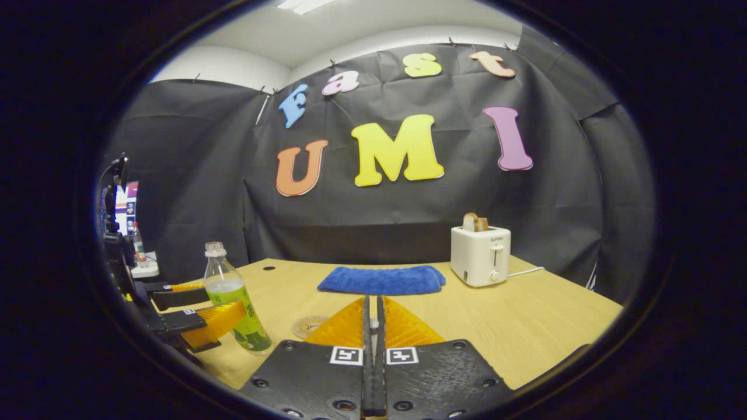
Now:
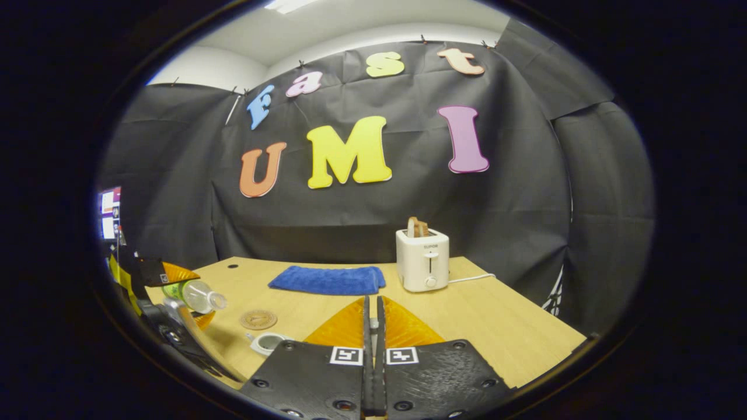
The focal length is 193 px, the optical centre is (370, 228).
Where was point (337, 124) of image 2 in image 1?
[383, 122]
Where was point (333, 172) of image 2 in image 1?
[382, 169]
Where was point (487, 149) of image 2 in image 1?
[529, 148]
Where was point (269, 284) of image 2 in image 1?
[319, 287]
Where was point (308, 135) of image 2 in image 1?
[353, 132]
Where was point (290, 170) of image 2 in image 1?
[334, 168]
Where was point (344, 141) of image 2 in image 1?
[392, 138]
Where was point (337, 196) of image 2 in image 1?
[386, 194]
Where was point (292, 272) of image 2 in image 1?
[341, 273]
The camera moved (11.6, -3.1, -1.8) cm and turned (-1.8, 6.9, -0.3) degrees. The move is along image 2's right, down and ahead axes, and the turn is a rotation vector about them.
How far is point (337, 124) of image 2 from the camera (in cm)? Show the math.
Same point in image 1: (383, 122)
Lens distortion: too large to triangulate
Depth by eye ≈ 72.9 cm
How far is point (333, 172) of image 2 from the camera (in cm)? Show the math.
Same point in image 1: (382, 169)
Lens distortion: too large to triangulate
Depth by eye ≈ 76.3 cm
